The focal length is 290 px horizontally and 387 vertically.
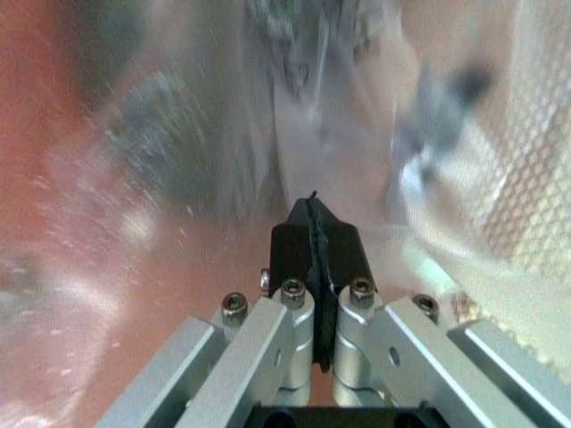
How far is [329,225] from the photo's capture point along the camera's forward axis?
126 mm
